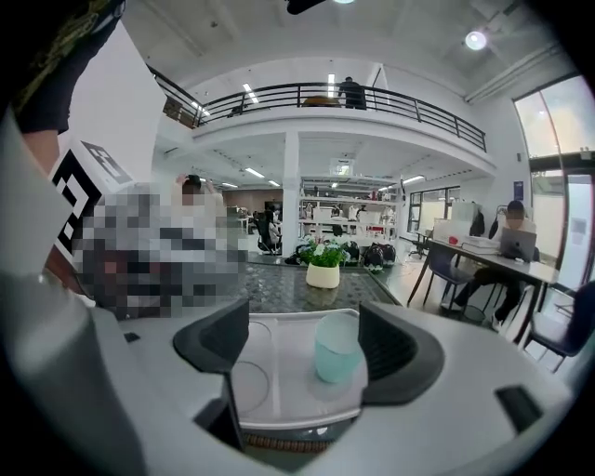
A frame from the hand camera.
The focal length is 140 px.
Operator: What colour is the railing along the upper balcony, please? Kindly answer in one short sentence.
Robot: The balcony railing is black.
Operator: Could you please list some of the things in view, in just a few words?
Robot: Cup, tray, potted plant, laptop, chairs, people, railing
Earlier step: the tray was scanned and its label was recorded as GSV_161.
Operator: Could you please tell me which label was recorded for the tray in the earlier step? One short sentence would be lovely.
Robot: The label recorded for the tray was GSV_161.
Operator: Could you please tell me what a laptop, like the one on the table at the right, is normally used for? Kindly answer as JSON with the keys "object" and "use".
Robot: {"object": "laptop", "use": "computing tasks such as typing, browsing and working with files"}
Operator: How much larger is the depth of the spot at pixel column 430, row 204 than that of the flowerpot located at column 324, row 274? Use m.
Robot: 4.05 m behind.
